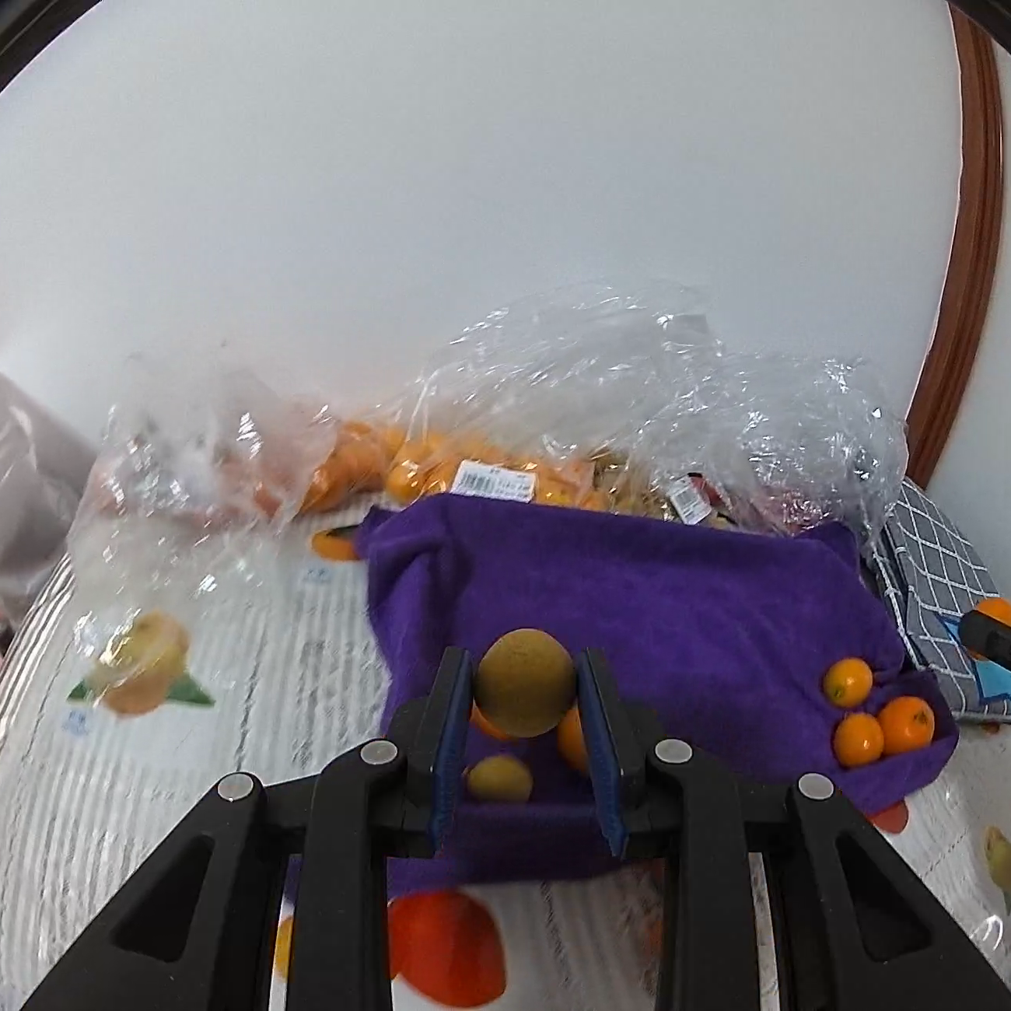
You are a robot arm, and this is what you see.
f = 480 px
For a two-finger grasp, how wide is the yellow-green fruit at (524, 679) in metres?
0.025 metres
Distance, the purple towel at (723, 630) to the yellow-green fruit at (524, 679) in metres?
0.221 metres
